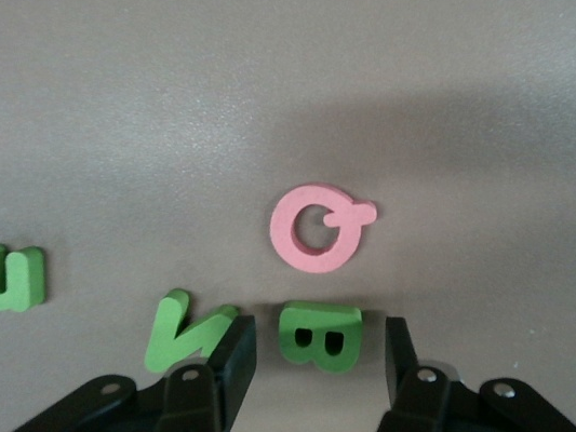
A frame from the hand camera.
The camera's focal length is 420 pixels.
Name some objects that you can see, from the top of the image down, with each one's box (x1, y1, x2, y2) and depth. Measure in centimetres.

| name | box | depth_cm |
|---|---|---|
| pink letter Q | [270, 184, 377, 273] | 15.0 |
| green letter N | [145, 289, 238, 373] | 16.1 |
| green letter B | [279, 301, 362, 374] | 16.0 |

